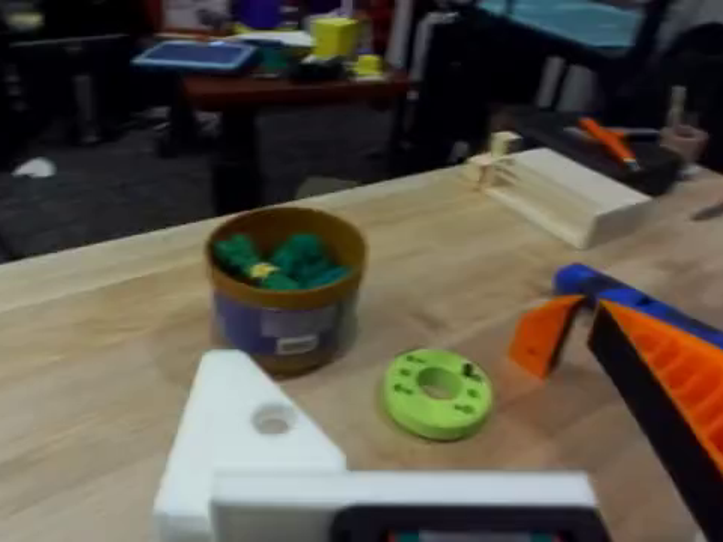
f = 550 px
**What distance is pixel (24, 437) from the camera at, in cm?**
40.0 cm

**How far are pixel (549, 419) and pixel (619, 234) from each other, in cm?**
36.4 cm

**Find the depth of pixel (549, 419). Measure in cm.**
46.0 cm

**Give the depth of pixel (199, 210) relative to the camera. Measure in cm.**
252.0 cm

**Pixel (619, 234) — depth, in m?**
0.727 m

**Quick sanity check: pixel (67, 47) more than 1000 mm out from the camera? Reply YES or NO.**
YES

